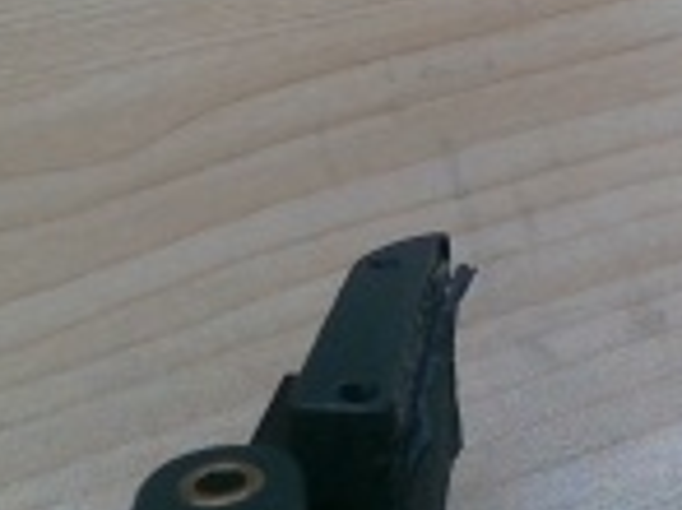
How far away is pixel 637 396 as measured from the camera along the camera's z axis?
0.445ft

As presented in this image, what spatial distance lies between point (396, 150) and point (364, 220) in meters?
0.014

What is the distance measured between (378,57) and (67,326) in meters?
0.066

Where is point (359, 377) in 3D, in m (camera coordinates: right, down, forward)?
(0.002, 0.009, 0.077)

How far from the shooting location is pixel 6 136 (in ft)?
0.578

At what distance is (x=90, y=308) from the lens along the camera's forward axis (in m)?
0.157

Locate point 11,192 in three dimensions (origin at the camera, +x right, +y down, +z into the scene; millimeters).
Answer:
(-51, -10, 170)

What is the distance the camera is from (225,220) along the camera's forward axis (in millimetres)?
161

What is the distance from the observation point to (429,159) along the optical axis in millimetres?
161

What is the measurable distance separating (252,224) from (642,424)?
0.067 m

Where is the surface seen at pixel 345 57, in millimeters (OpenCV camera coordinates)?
(2, -34, 174)

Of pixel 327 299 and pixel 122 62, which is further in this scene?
pixel 122 62

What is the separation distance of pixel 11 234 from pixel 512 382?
0.081m

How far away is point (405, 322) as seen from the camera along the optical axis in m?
0.084

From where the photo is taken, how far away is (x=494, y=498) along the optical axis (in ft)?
0.434

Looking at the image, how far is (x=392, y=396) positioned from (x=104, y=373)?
0.283 ft

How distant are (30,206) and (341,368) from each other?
0.338 feet

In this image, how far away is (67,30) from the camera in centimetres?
18.6

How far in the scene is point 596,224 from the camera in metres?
0.150
